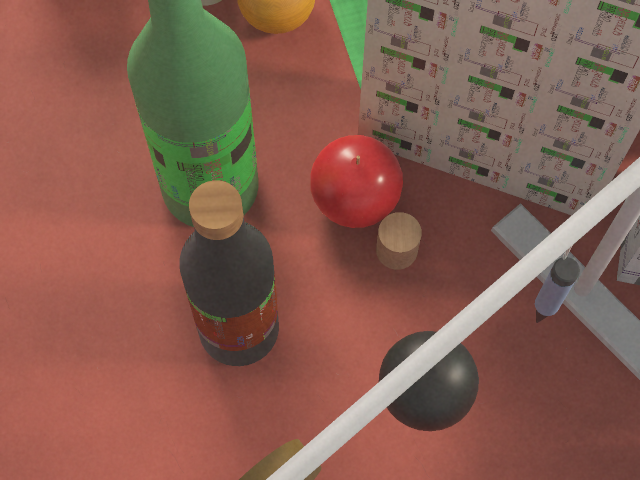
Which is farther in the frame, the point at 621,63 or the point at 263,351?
the point at 263,351

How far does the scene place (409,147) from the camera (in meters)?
0.937

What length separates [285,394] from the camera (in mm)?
887

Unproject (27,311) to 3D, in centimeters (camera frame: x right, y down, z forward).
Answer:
(-21.9, 5.3, 90.9)

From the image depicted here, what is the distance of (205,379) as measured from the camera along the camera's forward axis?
89.1 centimetres

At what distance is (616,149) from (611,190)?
0.174 metres

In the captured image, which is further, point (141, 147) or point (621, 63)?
point (141, 147)

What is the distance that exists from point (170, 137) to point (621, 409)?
380mm

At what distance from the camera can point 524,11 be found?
72.2cm

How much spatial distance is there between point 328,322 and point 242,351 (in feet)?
0.258

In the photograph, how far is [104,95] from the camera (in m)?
0.977

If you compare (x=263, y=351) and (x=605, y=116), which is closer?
(x=605, y=116)

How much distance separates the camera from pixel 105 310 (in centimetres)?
91.0

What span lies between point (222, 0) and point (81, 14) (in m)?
0.117

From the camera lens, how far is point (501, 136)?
868mm

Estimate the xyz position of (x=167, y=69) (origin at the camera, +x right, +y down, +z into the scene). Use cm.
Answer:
(-9.2, -10.3, 73.7)

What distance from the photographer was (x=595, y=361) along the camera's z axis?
0.897 metres
